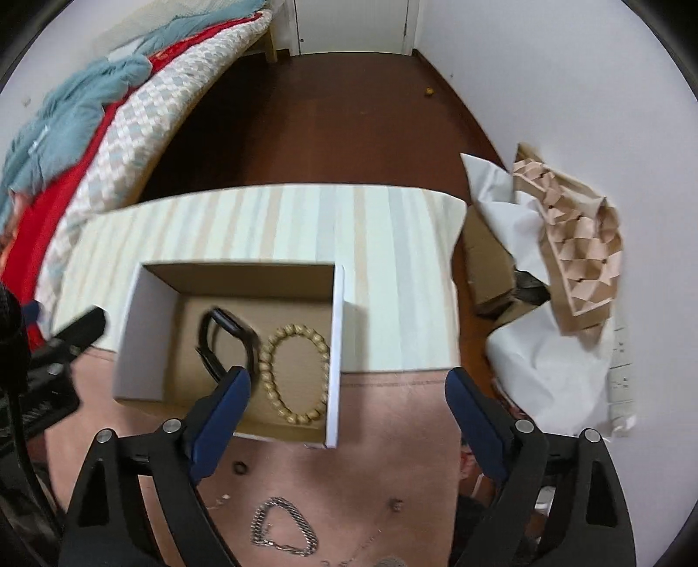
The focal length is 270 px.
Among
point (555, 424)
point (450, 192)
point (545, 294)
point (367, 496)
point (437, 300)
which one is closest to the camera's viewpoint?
point (367, 496)

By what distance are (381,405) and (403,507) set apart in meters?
0.101

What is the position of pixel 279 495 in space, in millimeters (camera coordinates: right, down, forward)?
(-58, 173, 182)

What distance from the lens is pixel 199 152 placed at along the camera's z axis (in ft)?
3.151

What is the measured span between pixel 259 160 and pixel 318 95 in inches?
23.16

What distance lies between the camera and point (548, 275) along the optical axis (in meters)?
0.498

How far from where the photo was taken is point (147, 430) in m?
0.195

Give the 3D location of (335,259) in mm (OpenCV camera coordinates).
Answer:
(-11, -36, 261)

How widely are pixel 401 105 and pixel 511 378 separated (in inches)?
50.72

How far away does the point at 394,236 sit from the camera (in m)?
0.271

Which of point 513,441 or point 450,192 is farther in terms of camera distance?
point 450,192

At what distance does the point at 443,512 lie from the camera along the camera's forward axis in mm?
174

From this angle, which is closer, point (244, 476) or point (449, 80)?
point (244, 476)

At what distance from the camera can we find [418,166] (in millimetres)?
910

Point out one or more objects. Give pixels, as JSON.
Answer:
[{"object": "silver chain", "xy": [282, 528]}]

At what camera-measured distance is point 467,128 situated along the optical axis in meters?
1.029

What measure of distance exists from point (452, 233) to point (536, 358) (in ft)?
1.364

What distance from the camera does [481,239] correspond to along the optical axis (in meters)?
0.614
